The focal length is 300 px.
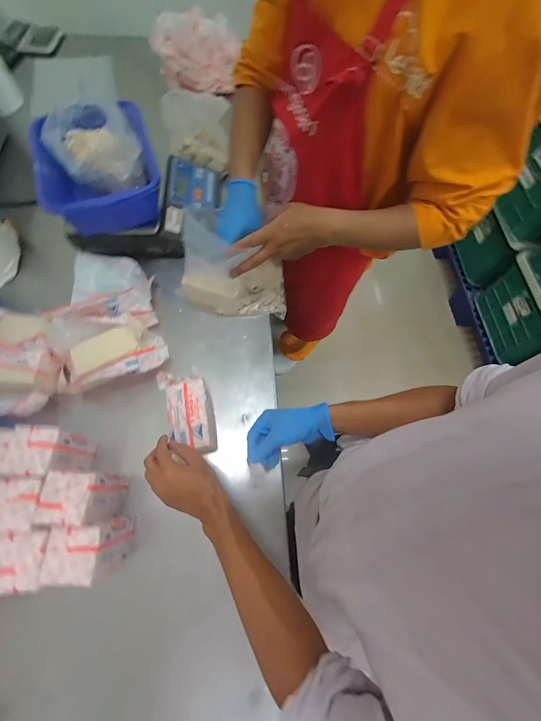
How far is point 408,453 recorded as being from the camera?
31.3 cm

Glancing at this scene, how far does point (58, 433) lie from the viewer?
0.460m

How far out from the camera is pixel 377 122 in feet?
1.435

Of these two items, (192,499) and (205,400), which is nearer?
(192,499)

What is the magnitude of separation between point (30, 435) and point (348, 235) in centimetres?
58.9

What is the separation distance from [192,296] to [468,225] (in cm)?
53.0

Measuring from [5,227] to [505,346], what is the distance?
1.994 meters

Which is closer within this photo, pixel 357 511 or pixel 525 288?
pixel 357 511

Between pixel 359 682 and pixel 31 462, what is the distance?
482mm

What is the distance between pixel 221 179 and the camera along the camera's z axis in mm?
799

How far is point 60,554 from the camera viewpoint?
1.260ft

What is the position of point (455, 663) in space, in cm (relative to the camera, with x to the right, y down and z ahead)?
(10.5, 17.2, 16.9)

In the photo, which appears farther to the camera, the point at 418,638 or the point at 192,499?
the point at 192,499

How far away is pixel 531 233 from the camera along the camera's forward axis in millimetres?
1331

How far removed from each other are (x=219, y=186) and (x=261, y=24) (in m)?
0.335

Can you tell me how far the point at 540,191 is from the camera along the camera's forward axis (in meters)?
1.233

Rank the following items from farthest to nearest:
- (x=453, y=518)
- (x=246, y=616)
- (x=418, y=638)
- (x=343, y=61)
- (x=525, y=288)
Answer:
1. (x=525, y=288)
2. (x=343, y=61)
3. (x=246, y=616)
4. (x=453, y=518)
5. (x=418, y=638)

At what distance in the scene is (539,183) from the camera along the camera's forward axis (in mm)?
1219

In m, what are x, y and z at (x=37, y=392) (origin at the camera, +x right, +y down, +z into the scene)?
(-0.432, 0.059, 0.551)

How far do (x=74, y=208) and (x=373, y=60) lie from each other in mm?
538

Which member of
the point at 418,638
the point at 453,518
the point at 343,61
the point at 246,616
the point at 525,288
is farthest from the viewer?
the point at 525,288

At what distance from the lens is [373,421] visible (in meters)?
0.450

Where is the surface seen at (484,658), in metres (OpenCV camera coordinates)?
(0.116, 0.161, 0.160)
